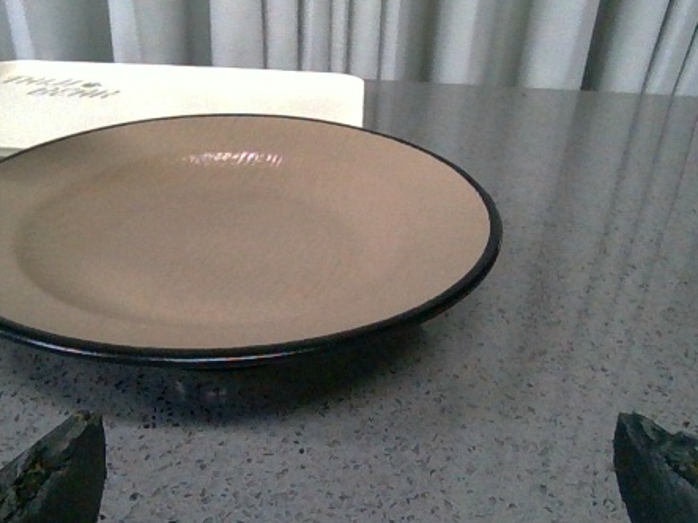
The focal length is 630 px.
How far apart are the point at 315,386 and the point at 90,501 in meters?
0.139

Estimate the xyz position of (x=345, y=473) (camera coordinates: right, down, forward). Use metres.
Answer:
(-0.001, 0.065, 0.191)

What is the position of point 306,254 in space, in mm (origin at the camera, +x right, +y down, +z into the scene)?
(-20, -3, 284)

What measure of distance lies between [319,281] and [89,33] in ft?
1.928

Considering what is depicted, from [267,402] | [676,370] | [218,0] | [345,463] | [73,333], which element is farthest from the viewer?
[218,0]

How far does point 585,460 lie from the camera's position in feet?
0.670

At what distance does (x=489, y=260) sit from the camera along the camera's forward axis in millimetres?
217

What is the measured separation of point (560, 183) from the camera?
0.435 m

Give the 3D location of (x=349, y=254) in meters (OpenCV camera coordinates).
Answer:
(0.000, -0.003, 0.281)

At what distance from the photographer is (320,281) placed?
0.265 m

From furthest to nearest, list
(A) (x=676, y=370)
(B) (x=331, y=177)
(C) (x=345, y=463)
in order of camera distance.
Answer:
(B) (x=331, y=177)
(A) (x=676, y=370)
(C) (x=345, y=463)

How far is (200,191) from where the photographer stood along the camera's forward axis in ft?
1.058

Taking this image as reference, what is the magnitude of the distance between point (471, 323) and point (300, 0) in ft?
1.643

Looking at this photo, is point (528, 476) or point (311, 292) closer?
point (528, 476)

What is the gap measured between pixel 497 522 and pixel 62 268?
18.5 cm

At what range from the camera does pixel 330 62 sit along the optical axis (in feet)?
2.278

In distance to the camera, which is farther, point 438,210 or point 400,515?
point 438,210

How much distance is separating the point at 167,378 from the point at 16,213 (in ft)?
0.327

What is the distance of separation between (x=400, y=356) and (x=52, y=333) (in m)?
0.130

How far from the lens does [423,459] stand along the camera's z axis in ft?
0.652

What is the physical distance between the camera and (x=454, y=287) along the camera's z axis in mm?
200

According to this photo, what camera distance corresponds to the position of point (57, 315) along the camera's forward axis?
7.19 inches
